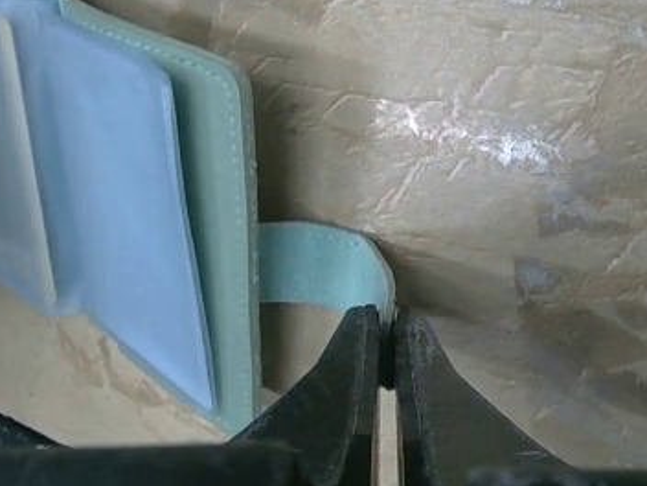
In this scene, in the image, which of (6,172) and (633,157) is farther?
(6,172)

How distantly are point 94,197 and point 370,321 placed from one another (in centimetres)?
8.9

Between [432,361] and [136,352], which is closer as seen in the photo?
[432,361]

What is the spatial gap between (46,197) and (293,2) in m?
0.09

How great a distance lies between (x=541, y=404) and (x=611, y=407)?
0.02m

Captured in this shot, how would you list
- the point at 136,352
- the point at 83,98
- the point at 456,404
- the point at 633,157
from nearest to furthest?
the point at 456,404 < the point at 633,157 < the point at 83,98 < the point at 136,352

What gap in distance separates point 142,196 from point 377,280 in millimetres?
57

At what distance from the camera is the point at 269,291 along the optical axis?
0.18 meters

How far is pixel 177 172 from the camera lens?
158 millimetres

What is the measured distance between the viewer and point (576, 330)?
145 millimetres

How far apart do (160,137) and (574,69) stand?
85 mm

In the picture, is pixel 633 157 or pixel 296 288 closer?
pixel 633 157

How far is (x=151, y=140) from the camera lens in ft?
0.52

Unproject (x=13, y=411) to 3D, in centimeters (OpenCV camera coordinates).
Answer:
(-12.1, 6.6, 29.7)

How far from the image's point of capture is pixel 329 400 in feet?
0.31

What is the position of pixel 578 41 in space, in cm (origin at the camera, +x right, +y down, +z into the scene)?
(4.5, -3.6, 12.4)

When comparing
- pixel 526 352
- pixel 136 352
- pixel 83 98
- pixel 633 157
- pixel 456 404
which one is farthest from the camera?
pixel 136 352

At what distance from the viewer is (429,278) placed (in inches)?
6.35

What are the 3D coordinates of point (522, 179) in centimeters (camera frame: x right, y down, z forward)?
(3.9, -1.3, 14.0)

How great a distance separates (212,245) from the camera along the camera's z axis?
164 millimetres

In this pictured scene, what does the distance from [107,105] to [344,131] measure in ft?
0.18

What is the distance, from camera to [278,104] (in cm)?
16.7

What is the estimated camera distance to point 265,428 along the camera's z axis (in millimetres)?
87
